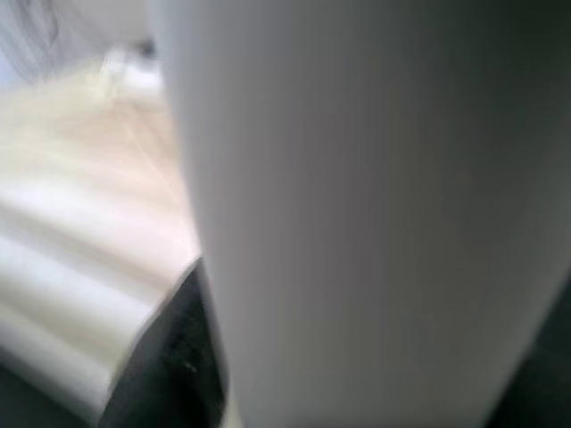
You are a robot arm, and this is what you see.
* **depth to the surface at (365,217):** 5 cm
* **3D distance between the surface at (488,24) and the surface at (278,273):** 4 cm
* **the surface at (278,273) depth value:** 5 cm
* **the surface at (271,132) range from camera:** 4 cm
